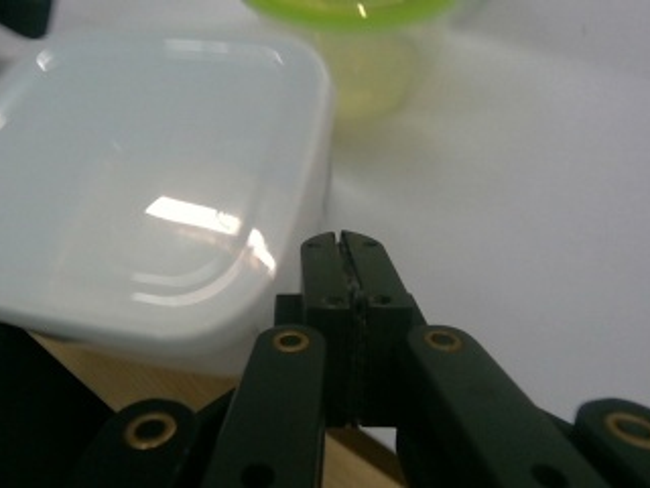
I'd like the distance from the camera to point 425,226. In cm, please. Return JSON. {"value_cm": 19.0}
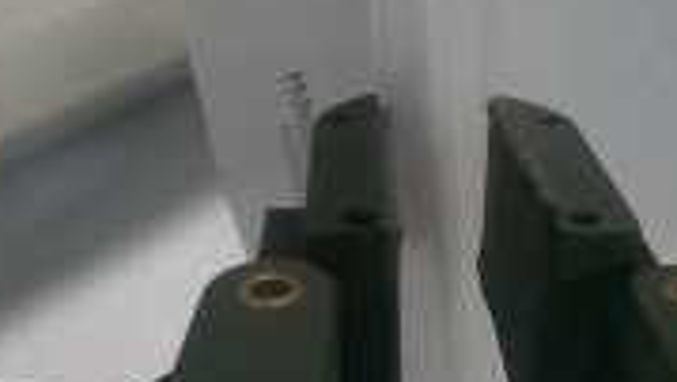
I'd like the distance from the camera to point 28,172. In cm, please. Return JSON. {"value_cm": 24.6}
